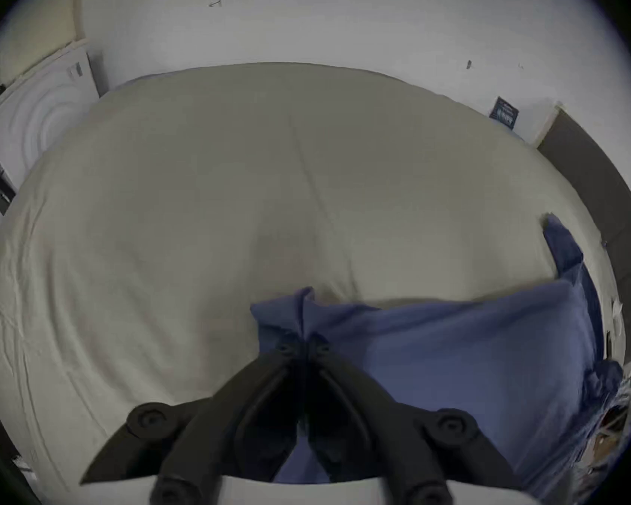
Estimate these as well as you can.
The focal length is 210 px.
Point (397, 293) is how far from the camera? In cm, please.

Close to 14.3 centimetres.

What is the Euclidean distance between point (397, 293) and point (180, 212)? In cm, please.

I'd say 18.4 centimetres.

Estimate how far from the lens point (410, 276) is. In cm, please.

15.1 centimetres from the camera.

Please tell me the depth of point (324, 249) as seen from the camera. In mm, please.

Depth: 153 millimetres.

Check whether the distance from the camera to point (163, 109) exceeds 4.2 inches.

yes

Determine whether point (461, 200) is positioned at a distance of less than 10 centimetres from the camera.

no

